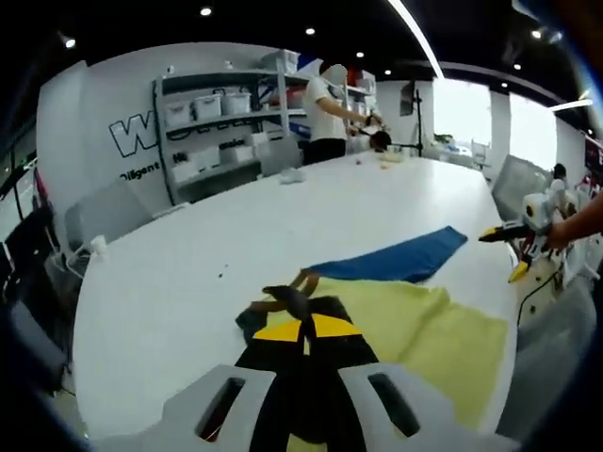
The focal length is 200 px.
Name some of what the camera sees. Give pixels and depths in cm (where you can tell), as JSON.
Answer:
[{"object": "chair", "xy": [104, 212]}, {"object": "black sleeve", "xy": [292, 302], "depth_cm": 12.9}]

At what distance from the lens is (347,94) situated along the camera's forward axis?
117.94 inches

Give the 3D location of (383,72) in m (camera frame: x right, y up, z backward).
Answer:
(2.164, 4.223, -4.004)

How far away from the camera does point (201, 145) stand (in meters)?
2.175

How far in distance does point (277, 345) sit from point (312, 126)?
1.603 m

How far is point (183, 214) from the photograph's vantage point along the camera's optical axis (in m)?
0.749

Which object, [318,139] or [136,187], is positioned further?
[136,187]

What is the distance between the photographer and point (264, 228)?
0.577m

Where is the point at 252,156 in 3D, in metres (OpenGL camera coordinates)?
(-0.637, 0.823, -2.250)

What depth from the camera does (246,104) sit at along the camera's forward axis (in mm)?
1893

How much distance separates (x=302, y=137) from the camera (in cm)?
337.3

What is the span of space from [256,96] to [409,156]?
2310 millimetres

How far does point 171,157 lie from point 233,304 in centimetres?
238.5

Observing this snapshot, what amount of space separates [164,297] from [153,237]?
14.39 inches

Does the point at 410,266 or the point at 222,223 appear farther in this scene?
the point at 222,223

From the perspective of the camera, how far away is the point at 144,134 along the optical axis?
157.6 cm

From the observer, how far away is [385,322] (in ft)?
0.875

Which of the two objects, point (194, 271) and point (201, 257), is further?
point (201, 257)
